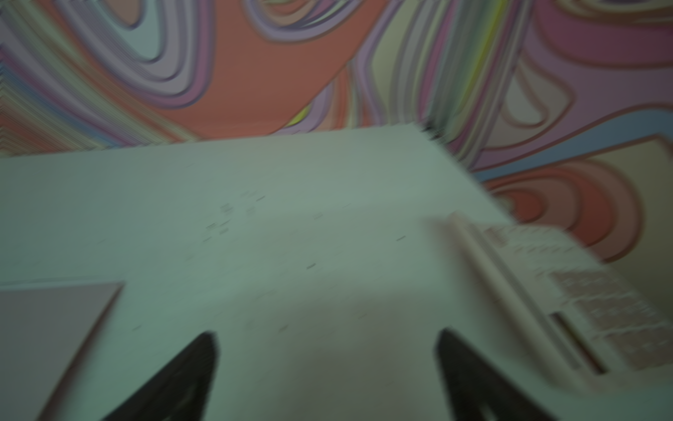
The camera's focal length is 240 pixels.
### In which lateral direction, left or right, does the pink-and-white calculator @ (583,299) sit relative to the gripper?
right

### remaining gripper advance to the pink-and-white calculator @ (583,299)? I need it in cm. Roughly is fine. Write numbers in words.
six centimetres

